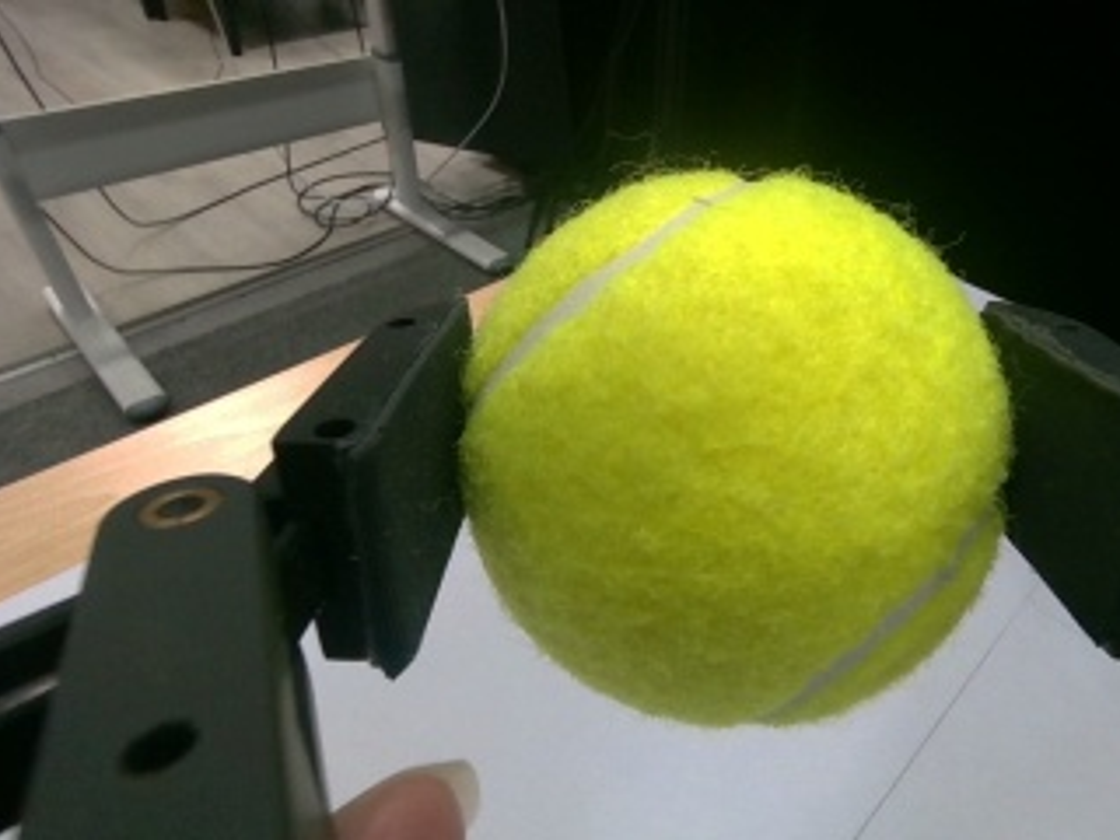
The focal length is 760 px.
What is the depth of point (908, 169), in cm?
124.7
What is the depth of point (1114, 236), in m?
1.000
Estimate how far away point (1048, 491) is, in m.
0.094
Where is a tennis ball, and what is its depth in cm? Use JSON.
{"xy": [736, 439], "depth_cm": 8.0}
